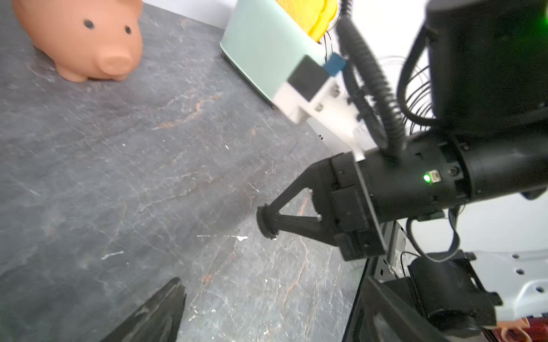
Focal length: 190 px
I'm teleoperating. How do I nudge the gripper in its own frame to get to the pink pig seen at (86, 33)? Answer: 19.2 centimetres left, 11.9 centimetres up, 17.6 centimetres forward.
